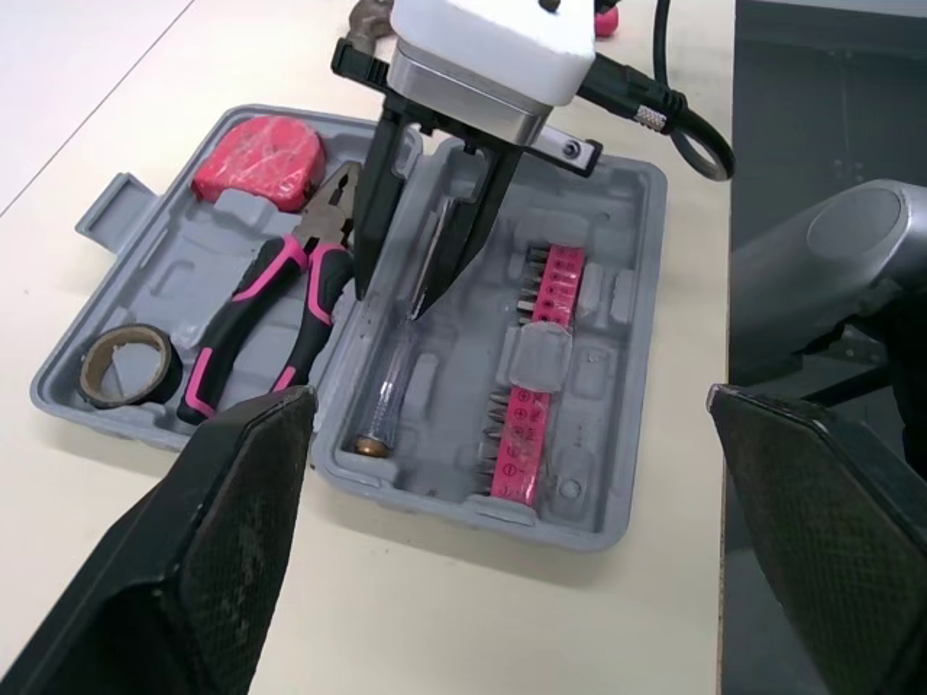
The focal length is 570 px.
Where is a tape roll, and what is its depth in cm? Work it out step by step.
Location: (162, 384)
Opposite edges: (79, 371), (180, 360)
Size in the image = sqrt((180 - 79)**2 + (371 - 360)**2) = 102 px
True size ~ 4.2 cm
Distance from the camera = focal length * true size / size in the image = 570 * 4.2 / 102 = 23.5 cm
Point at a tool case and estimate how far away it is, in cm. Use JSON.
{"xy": [181, 246], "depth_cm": 28.5}
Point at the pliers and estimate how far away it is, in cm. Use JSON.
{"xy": [313, 246], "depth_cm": 27.9}
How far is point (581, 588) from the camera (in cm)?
20.6
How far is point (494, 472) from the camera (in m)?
0.212
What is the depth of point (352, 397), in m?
0.228
